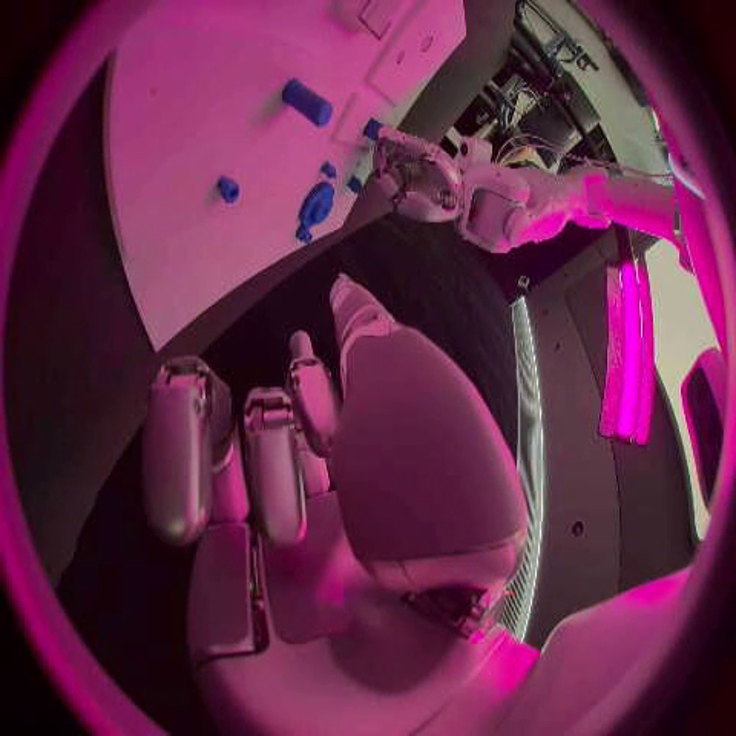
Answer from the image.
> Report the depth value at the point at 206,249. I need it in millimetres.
142 millimetres
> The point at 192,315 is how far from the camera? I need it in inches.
7 inches
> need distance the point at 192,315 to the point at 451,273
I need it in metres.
1.71 metres
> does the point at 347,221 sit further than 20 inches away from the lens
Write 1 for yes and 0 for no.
0
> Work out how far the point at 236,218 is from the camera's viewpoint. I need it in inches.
6 inches
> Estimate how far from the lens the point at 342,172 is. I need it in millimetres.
253 millimetres
